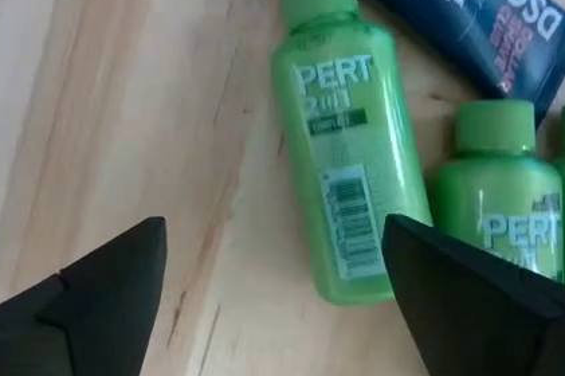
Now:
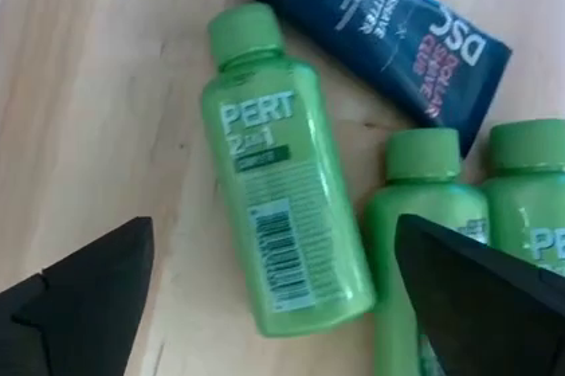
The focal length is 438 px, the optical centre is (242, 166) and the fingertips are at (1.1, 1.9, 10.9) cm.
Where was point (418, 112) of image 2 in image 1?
[489, 85]
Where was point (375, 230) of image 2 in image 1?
[443, 202]
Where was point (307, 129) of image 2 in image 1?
[382, 95]
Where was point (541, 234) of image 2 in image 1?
out of view
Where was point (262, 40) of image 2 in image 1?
[339, 2]
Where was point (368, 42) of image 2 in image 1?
[447, 9]
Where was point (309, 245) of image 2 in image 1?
[381, 212]
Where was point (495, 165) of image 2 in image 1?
out of view
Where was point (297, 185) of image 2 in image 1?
[372, 151]
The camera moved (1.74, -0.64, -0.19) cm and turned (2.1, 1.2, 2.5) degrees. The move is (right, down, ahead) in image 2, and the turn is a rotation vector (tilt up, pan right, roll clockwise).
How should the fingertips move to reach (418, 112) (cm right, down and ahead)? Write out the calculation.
Match in image 1: (489, 85)
Lens distortion: small
With the camera's turn undone = (489, 85) rotated by (-2.1, -1.2, -2.5) degrees = (472, 92)
Disparity in x = 472 - 418 = 54 px
Pixels from centre = 472 - 242 = 230 px
Depth = (focal length * move right - pixels from centre * move ahead) / disparity = (438 * 1.74 - 230 * (-0.19)) / 54 = (762.12 - (-43.7)) / 54 = 805.82 / 54 = 14.9 cm
Right of the camera = (x - centre x) * depth / focal length = (418 - 242) * 14.9 / 438 = 6.0 cm
Down from the camera = (y - centre y) * depth / focal length = (112 - 166) * 14.9 / 438 = -1.8 cm
From the fingertips = (right, down, depth) - fingertips = (6.0, -1.8, 14.9) - (1.1, 1.9, 10.9) = (4.9, -3.7, 4.0) cm
Between the fingers? no
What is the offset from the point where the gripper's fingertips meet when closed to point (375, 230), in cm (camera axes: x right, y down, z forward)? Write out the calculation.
Match in image 1: (443, 202)
Lens distortion: small
With the camera's turn undone = (443, 202) rotated by (-2.1, -1.2, -2.5) degrees = (434, 209)
Disparity in x = 434 - 375 = 59 px
Pixels from centre = 434 - 242 = 192 px
Depth = (focal length * move right - pixels from centre * move ahead) / disparity = (438 * 1.74 - 192 * (-0.19)) / 59 = (762.12 - (-36.48)) / 59 = 798.6 / 59 = 13.5 cm
Right of the camera = (x - centre x) * depth / focal length = (375 - 242) * 13.5 / 438 = 4.1 cm
Down from the camera = (y - centre y) * depth / focal length = (230 - 166) * 13.5 / 438 = 2.0 cm
From the fingertips = (right, down, depth) - fingertips = (4.1, 2.0, 13.5) - (1.1, 1.9, 10.9) = (3.0, 0.1, 2.6) cm
Between the fingers? no
